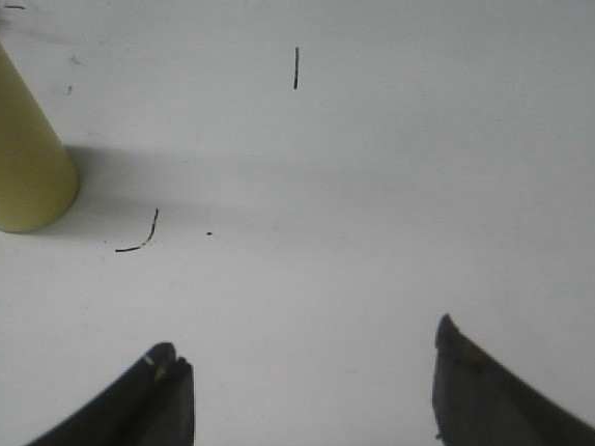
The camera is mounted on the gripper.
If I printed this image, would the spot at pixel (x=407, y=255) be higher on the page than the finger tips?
yes
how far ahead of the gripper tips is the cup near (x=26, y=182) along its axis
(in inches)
6.6
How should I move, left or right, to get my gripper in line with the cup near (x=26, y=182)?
left
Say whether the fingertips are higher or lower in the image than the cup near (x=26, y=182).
lower
